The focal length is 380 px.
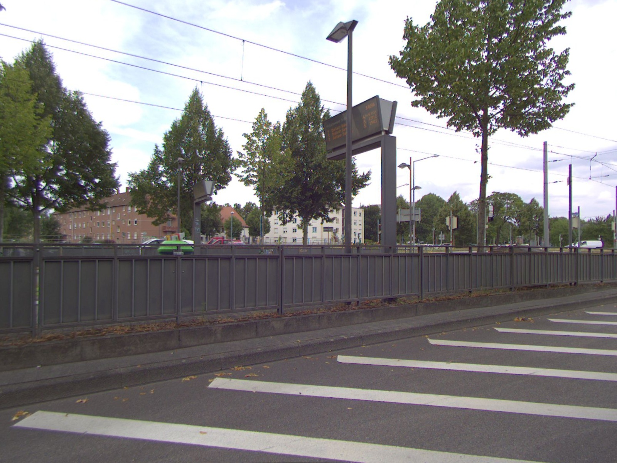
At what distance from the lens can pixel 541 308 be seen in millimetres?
7676

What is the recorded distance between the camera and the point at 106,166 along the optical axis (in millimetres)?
23782

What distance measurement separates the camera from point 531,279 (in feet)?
29.0

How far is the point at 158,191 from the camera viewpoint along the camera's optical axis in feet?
87.7

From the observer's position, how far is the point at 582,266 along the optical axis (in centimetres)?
1022

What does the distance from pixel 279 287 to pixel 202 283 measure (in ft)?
3.66

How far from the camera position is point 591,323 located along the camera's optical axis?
6.70 metres

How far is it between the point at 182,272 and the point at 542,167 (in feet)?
106

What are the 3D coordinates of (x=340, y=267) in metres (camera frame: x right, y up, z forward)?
(0.49, -0.53, 5.93)

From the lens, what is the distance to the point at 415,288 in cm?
681

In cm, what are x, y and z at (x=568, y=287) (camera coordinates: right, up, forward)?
(635, -131, 944)

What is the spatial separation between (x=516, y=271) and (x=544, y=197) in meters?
25.4

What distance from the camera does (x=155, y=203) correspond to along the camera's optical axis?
87.3 feet

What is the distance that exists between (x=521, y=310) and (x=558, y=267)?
3.02m

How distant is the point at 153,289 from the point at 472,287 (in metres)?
6.12

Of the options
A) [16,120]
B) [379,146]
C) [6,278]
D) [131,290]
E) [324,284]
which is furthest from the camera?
[16,120]

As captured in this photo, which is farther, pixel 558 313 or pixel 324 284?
pixel 558 313

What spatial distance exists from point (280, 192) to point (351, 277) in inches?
1064

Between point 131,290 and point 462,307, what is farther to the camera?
point 462,307

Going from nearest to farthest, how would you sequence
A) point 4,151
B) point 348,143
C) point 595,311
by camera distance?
point 348,143 → point 595,311 → point 4,151

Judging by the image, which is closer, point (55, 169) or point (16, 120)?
point (16, 120)

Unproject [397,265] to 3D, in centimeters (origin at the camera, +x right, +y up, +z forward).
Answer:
(153, -57, 659)

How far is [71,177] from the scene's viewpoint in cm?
2245
